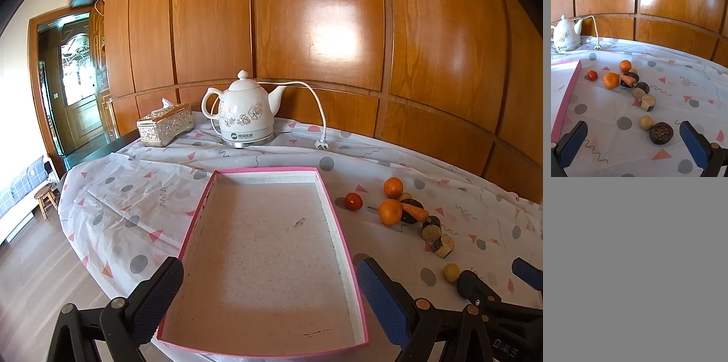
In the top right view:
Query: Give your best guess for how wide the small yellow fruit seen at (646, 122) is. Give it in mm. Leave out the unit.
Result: 27
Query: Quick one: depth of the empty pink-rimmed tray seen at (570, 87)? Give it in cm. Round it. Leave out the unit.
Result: 25
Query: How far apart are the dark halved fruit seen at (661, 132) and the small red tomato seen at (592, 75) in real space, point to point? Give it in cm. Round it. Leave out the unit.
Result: 23
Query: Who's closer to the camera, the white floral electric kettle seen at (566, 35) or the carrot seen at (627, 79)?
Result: carrot
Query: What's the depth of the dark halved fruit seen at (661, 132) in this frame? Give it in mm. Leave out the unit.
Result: 181
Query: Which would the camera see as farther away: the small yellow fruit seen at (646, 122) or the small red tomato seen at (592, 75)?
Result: small red tomato
